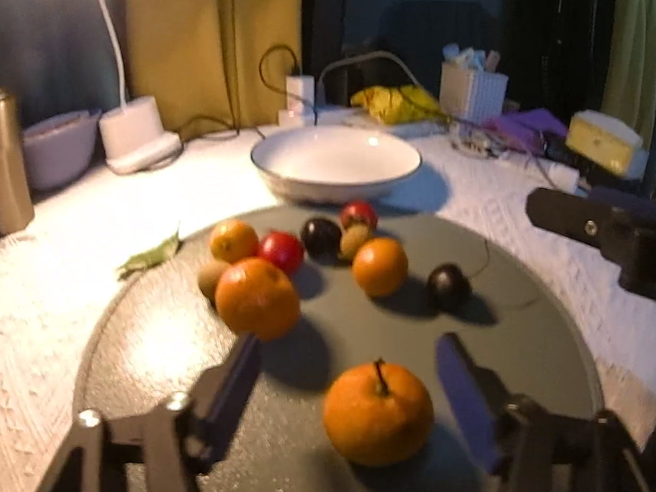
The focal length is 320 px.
The camera sees the orange seen at column 256, row 298 at a depth of 0.145 m.
The camera sees the white bowl seen at column 323, row 164 at a depth of 0.349 m.
The real-world width of the orange seen at column 256, row 298 is close to 0.043 m.
From the orange seen at column 256, row 298 to the white bowl seen at column 323, row 164 it is 0.238 m.
